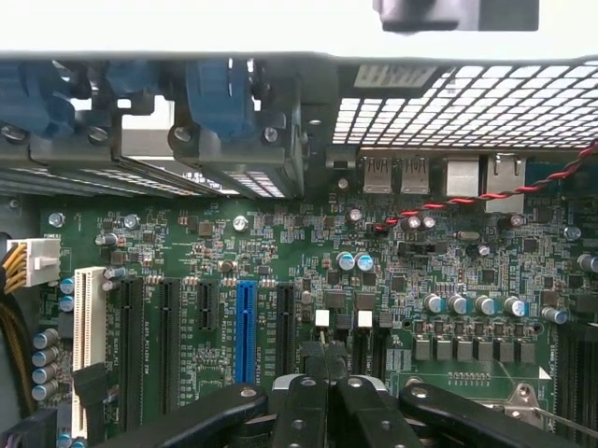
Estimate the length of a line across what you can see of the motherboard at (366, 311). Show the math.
Physical size ≈ 27.9 cm
Endpoints: (41, 318), (568, 307)
Size in pixels = √((568 - 41)² + (318 - 307)²) = 527 px
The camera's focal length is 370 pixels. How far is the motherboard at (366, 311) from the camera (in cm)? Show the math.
Depth = focal length × physical size / size in pixels = 370 × 27.9 / 527 = 19.6 cm
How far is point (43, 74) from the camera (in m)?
0.073
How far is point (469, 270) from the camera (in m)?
0.189
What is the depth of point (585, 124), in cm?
12.0
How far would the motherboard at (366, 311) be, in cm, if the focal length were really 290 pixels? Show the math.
Depth = focal length × physical size / size in pixels = 290 × 27.9 / 527 = 15.4 cm
